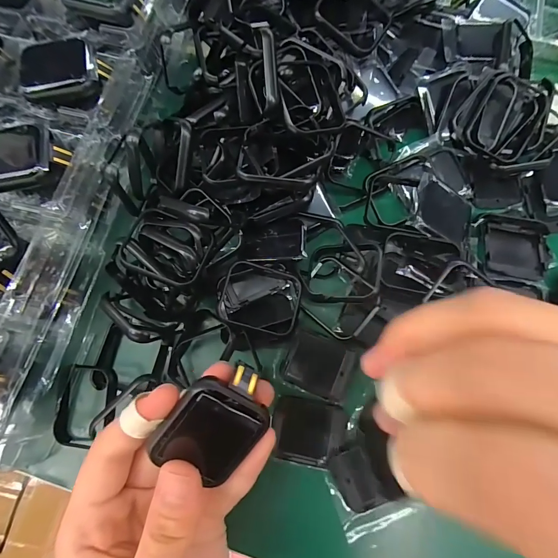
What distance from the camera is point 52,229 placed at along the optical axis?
0.593ft

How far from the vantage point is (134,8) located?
8.18 inches

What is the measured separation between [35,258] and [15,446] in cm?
9.6

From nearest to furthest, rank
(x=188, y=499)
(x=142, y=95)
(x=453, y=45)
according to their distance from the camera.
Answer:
(x=188, y=499)
(x=142, y=95)
(x=453, y=45)

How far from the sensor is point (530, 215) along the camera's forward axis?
218 mm

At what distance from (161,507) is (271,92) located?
0.631 feet

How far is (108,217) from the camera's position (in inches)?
8.10

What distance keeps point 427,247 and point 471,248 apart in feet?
0.091

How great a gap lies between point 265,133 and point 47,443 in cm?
21.4

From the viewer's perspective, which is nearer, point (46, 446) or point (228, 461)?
point (228, 461)

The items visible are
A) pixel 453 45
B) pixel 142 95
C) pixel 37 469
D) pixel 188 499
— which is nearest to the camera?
pixel 188 499

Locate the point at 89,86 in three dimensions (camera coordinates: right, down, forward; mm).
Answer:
(-107, -109, 195)

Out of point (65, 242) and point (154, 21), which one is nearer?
point (65, 242)

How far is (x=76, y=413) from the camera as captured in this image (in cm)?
20.3

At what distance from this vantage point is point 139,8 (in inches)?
8.26

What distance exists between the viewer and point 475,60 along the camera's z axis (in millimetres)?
226

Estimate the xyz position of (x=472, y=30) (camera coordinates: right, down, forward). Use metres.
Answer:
(0.131, -0.169, 0.234)

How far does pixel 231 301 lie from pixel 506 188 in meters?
0.193

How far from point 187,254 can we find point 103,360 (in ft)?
0.284

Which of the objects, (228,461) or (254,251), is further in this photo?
(254,251)

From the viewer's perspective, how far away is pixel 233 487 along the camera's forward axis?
147mm

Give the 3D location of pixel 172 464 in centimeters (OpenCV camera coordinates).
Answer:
(-4.1, 7.1, 13.2)

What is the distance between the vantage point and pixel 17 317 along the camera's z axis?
0.172 metres
